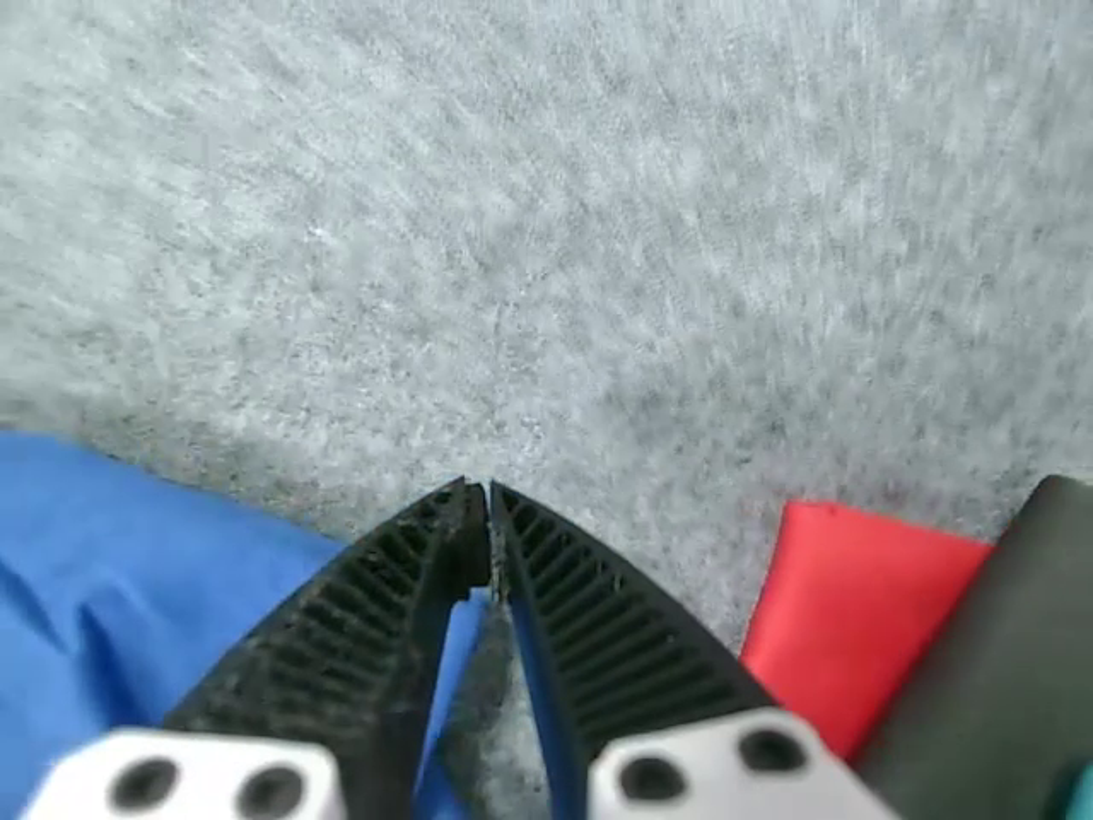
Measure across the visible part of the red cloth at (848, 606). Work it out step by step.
Physical size: about 3.3 cm
Edges: (773, 557), (921, 655)
Size in pixels = sqrt((921 - 773)^2 + (655 - 557)^2) = 178 px
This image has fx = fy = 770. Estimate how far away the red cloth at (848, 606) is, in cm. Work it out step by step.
Depth = focal length * physical size / size in pixels = 770 * 3.3 / 178 = 14.3 cm
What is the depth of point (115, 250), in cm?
15.8
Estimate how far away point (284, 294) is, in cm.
15.8
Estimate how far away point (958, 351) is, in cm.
15.7
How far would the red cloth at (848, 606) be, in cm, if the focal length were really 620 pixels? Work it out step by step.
Depth = focal length * physical size / size in pixels = 620 * 3.3 / 178 = 11.5 cm
